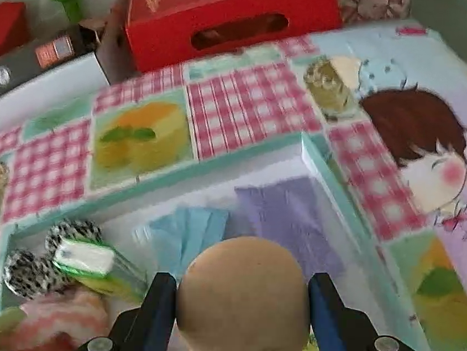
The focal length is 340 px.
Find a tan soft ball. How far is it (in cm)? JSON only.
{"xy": [241, 299], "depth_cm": 10.7}
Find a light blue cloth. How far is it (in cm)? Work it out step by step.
Position in the image: (180, 235)
Edges: (156, 258), (210, 208)
Apparent size = sqrt((210 - 156)^2 + (258 - 208)^2) = 74 px
Physical size ≈ 5.4 cm
Distance from the camera = focal length * physical size / apparent size = 340 * 5.4 / 74 = 24.8 cm
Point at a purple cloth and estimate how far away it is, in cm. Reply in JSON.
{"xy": [282, 212], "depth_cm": 24.6}
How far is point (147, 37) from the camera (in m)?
0.451
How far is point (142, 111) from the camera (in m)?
0.370
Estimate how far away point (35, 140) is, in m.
0.383
